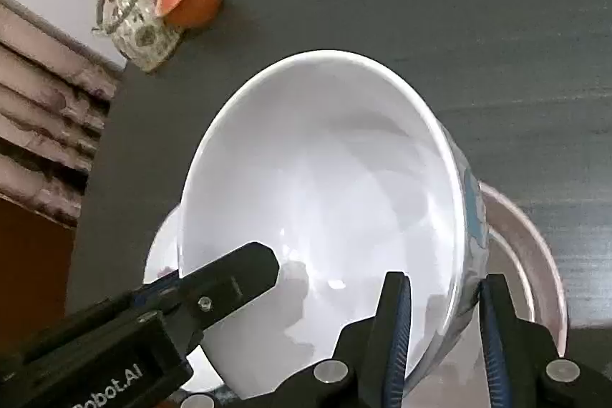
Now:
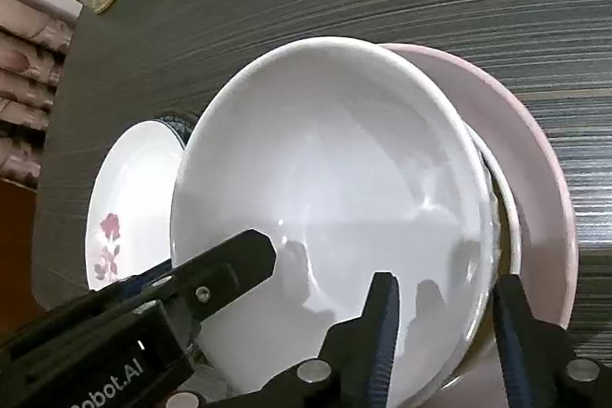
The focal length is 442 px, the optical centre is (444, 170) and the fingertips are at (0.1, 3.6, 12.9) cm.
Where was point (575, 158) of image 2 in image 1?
[578, 251]
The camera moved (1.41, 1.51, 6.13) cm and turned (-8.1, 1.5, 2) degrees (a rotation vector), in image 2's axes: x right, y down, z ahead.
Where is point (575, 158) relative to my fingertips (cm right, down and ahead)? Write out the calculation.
Match in image 1: (578, 251)
Lens distortion: too large to triangulate
Estimated depth ≈ 19.7 cm
Right of the camera ≈ 6.0 cm
Down from the camera ≈ -0.5 cm
From the fingertips = (right, down, depth) - fingertips = (6.0, -0.5, 19.7) - (0.1, 3.6, 12.9) = (5.9, -4.1, 6.8) cm
Between the fingers? no
